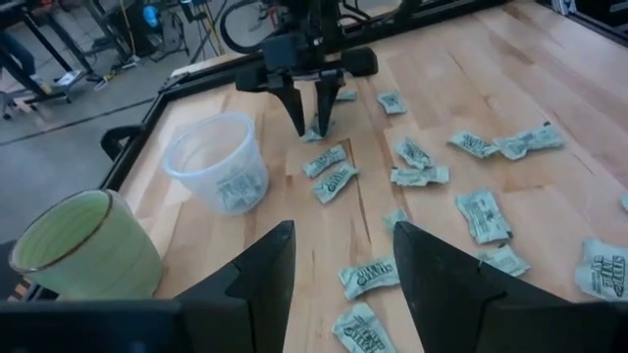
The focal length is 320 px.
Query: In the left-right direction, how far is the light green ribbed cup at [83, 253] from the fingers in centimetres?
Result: My estimate is 19.6 cm left.
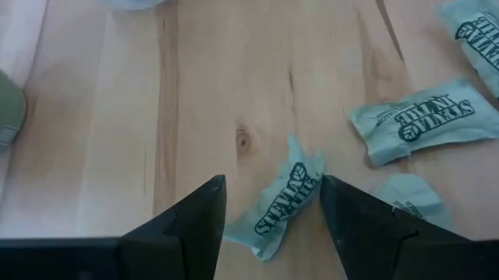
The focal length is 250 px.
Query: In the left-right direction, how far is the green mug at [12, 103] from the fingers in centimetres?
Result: My estimate is 15.4 cm left.
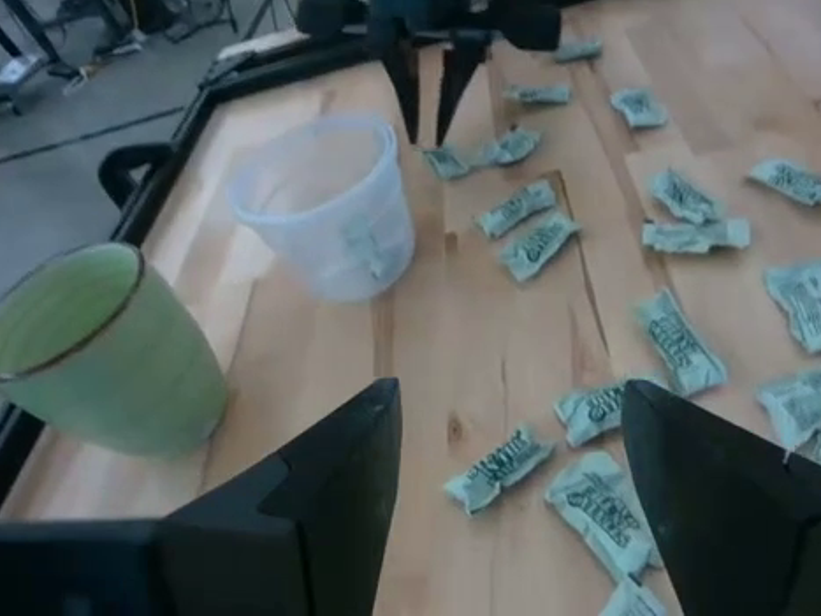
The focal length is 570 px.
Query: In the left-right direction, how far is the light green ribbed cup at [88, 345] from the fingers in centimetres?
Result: My estimate is 17.2 cm left.
